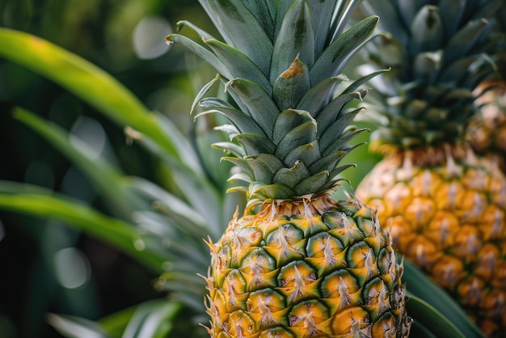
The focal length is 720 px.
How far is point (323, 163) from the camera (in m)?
0.450
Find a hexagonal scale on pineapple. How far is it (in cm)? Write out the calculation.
Pixel: (298, 281)
Endpoints: (280, 269), (318, 297)
Size in the image = √((318 - 280)² + (297 - 269)²) = 47 px
Real size ≈ 2.8 cm
Depth = focal length · real size / size in the image = 720 · 2.8 / 47 = 42.9 cm
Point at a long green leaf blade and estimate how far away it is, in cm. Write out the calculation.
Pixel: (437, 299)
Endpoints: (403, 262), (482, 336)
Size in the image = √((482 - 403)² + (336 - 262)²) = 108 px
Real size ≈ 7.5 cm
Depth = focal length · real size / size in the image = 720 · 7.5 / 108 = 50.0 cm
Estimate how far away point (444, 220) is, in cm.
52.9
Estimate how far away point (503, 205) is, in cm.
54.4
